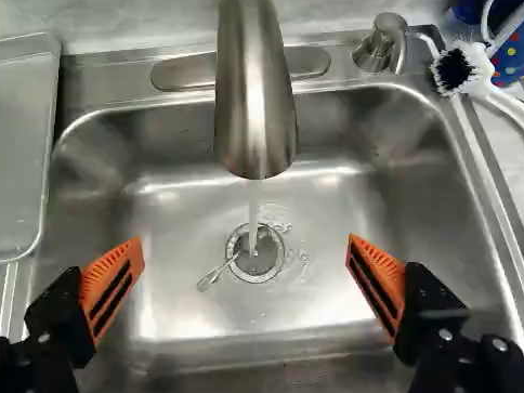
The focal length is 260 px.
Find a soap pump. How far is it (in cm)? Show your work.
Pixel: (381, 43)
Opposite edges: (378, 72), (380, 14)
Size in pixels = sqrt((380 - 378)^2 + (72 - 14)^2) = 58 px
Real size ≈ 7.5 cm
Depth = focal length * real size / size in pixels = 260 * 7.5 / 58 = 33.6 cm
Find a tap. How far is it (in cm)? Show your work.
Pixel: (254, 96)
Opposite edges: (217, 46), (283, 44)
Size in pixels = sqrt((283 - 217)^2 + (46 - 44)^2) = 66 px
Real size ≈ 3.7 cm
Depth = focal length * real size / size in pixels = 260 * 3.7 / 66 = 14.6 cm
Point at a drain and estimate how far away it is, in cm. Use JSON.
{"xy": [261, 256], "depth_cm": 51.0}
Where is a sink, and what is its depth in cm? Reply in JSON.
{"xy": [195, 213], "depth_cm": 52.4}
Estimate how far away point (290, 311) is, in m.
0.47
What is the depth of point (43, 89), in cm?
36.4
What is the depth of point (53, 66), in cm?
36.4
